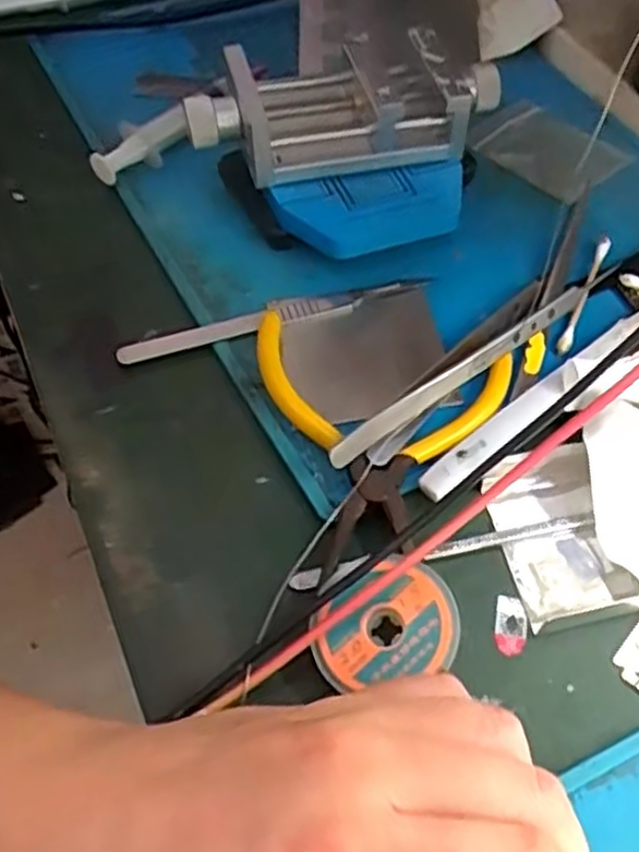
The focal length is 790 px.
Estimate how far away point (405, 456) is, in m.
0.279
